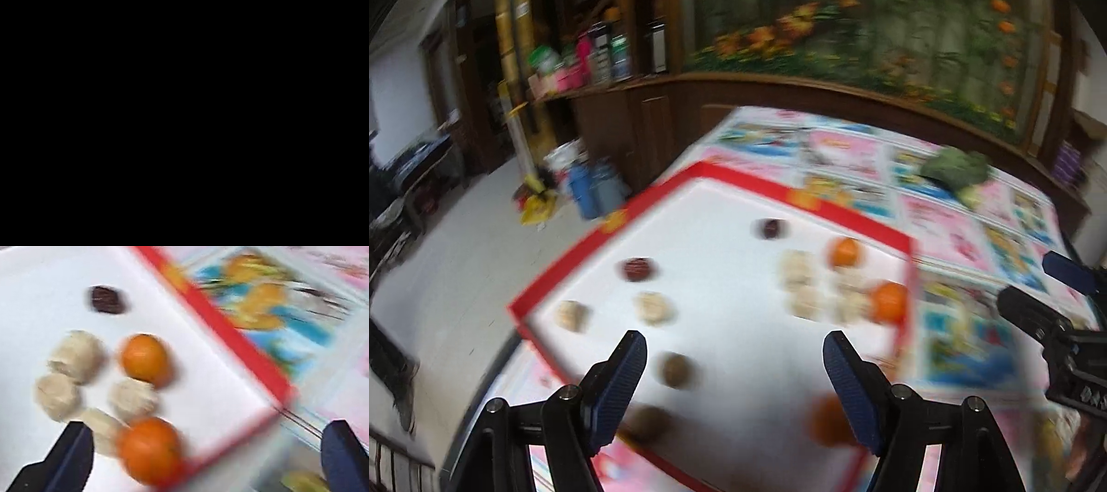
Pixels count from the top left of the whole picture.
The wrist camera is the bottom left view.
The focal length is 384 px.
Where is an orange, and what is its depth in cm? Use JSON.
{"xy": [149, 450], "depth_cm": 16.8}
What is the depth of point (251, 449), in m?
0.207
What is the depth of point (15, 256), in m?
0.292
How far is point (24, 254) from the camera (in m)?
0.296
